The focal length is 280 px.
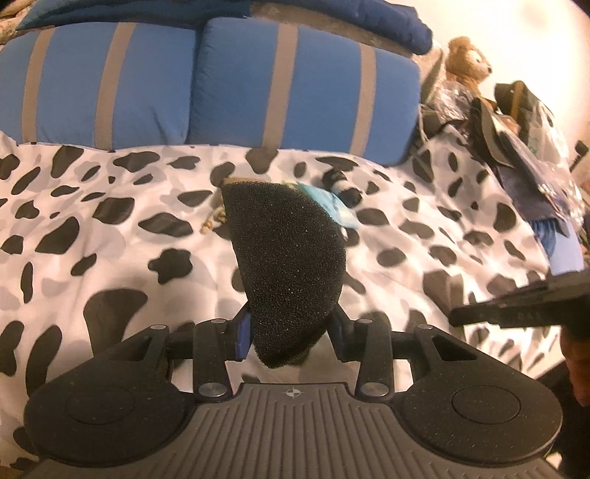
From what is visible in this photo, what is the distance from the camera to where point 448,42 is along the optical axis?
2.380ft

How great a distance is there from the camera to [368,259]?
1.376ft

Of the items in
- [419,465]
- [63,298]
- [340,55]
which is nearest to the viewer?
[419,465]

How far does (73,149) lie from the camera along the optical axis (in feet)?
1.42

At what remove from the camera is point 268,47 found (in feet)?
1.61

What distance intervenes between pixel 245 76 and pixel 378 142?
0.37m

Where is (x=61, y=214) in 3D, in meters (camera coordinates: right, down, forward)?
(-0.391, -0.054, 0.337)

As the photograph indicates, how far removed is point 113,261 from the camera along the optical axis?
295 mm

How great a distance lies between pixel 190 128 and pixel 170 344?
23.20 inches

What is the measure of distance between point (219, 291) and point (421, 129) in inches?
26.63

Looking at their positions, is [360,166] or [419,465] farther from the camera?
[360,166]

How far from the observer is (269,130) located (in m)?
0.58

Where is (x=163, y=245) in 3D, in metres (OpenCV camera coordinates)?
(-0.176, -0.001, 0.344)

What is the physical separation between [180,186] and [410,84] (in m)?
0.64

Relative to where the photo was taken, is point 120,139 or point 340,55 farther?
point 340,55

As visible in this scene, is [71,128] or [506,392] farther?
[71,128]

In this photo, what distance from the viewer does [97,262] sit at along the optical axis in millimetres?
278

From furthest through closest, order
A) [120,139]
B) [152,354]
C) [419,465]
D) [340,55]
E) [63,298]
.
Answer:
[340,55] → [120,139] → [63,298] → [152,354] → [419,465]

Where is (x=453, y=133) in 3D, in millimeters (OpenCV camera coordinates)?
(436, -307, 607)

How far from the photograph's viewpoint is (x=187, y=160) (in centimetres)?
51.2

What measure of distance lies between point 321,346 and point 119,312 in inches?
9.00

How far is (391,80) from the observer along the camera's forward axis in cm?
58.8

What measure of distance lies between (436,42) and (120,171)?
3.279ft
